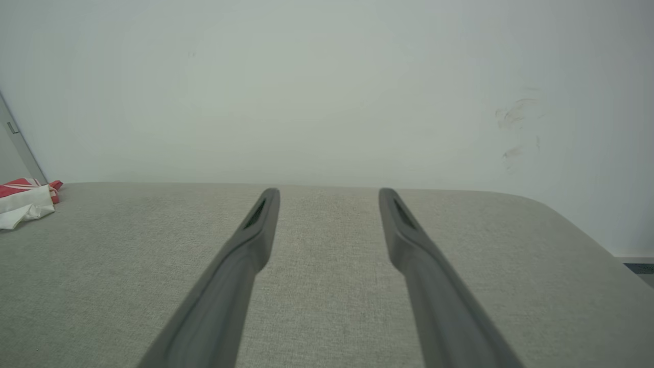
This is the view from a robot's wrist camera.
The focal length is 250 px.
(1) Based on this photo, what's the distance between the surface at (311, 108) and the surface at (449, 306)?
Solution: Approximately 572 mm.
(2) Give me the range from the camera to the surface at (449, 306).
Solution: Approximately 60 mm.
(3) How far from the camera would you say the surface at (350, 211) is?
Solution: Approximately 385 mm.
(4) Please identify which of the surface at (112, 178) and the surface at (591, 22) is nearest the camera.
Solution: The surface at (591, 22).
